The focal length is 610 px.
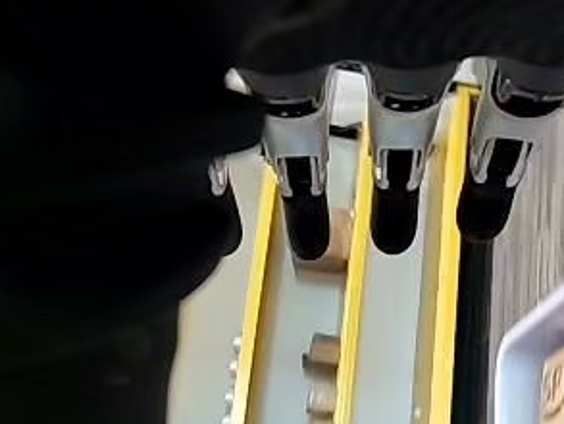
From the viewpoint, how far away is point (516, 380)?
0.581m

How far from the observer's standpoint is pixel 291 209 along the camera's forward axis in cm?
17.8

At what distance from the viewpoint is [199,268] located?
64mm

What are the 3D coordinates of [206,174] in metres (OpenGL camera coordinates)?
(-0.007, 0.003, -0.063)

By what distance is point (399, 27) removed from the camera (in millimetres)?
85

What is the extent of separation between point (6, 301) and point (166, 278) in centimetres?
1.4

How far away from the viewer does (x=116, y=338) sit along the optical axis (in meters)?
0.062

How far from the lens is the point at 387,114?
14.6 centimetres

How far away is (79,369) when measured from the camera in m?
0.063

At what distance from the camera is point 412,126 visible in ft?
0.483

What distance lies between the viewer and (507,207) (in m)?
0.166

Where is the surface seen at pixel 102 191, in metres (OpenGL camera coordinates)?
(-0.015, 0.001, -0.056)

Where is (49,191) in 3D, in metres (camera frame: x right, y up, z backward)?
(-0.019, 0.001, -0.054)
